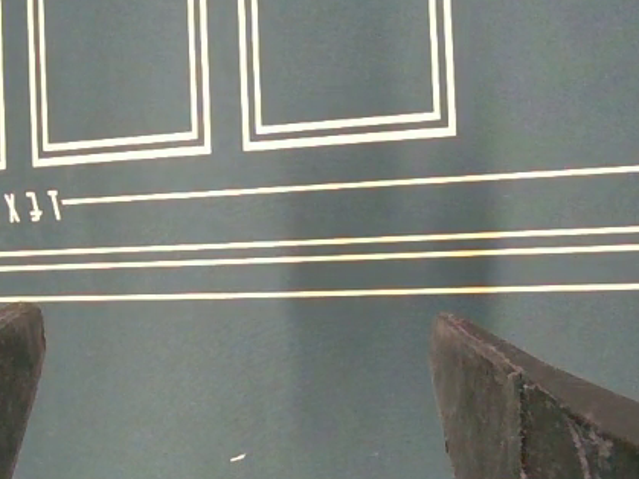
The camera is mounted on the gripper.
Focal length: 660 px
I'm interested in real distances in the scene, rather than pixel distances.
- The spot at pixel (x=292, y=221) to the spot at pixel (x=234, y=310), how far? Use a full sentence.
- The segment joining the spot at pixel (x=292, y=221) and the spot at pixel (x=234, y=310) has a length of 4.1 cm.
- Is the spot at pixel (x=270, y=394) out past 30 cm from the camera? Yes or no?
- no
- How much distance separates the camera from the spot at pixel (x=234, y=310)? Use a full sentence.
- The camera sees the spot at pixel (x=234, y=310) at a depth of 25.1 cm.
- Estimate the distance between the camera and the spot at pixel (x=11, y=159). Use a full sentence.
- From the viewpoint of this photo, the spot at pixel (x=11, y=159) is 26.5 cm away.
